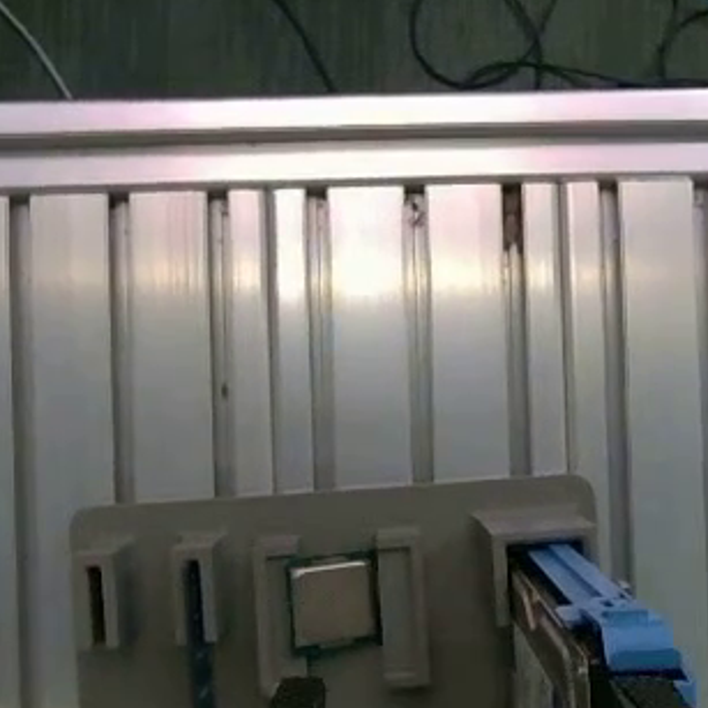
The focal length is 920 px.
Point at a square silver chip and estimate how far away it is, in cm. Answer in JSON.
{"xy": [328, 605], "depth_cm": 35.0}
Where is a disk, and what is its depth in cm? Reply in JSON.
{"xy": [575, 663], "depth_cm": 22.7}
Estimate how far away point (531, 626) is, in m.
0.29
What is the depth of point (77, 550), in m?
0.35
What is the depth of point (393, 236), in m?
0.37
